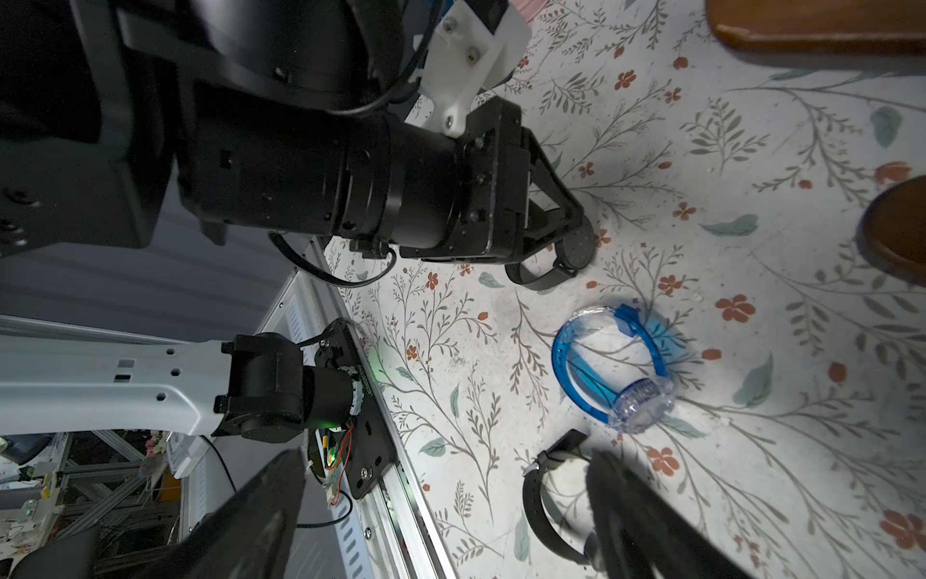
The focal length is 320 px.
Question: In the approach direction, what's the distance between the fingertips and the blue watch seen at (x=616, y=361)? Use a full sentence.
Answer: Along the gripper's pointing direction, the blue watch seen at (x=616, y=361) lies ahead of the fingertips by 11.9 centimeters.

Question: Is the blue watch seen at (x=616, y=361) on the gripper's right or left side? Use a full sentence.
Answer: To line up with the blue watch seen at (x=616, y=361), the gripper must shift right.

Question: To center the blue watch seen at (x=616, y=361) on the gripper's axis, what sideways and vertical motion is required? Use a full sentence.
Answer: In the tool frame, pointing the fingers straight at the blue watch seen at (x=616, y=361) calls for a shift of 11.6 centimeters to the right and 5.9 centimeters down.

